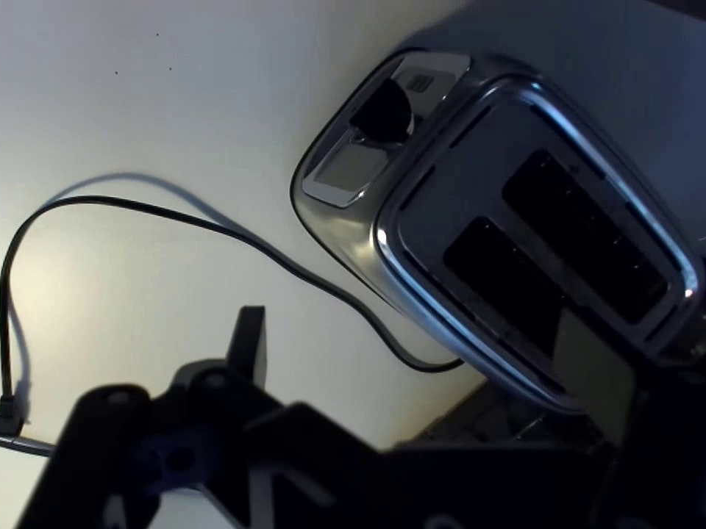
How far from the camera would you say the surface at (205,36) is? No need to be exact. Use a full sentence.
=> The depth at the surface at (205,36) is 41 centimeters.
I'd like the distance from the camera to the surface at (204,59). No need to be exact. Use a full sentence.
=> From the lens, the surface at (204,59) is about 42 centimeters away.
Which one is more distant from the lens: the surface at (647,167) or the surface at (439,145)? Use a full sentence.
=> Measured from the camera, the farther of the surface at (647,167) and the surface at (439,145) is the surface at (647,167).
